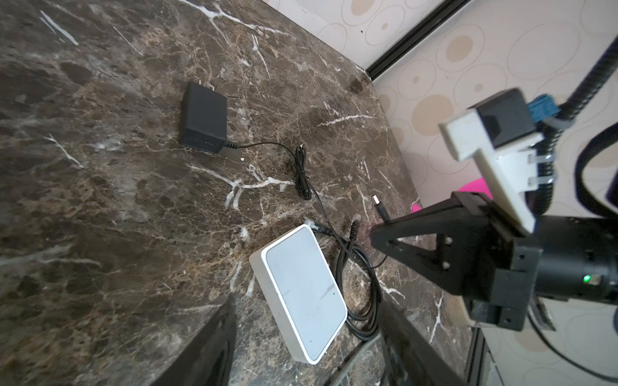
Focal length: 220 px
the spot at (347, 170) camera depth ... 37.6 centimeters
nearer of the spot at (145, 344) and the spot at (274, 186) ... The spot at (145, 344)
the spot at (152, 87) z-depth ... 19.3 centimeters
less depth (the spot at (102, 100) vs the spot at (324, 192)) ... The spot at (102, 100)
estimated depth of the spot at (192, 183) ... 19.0 centimeters
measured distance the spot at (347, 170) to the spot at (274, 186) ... 16.9 centimeters
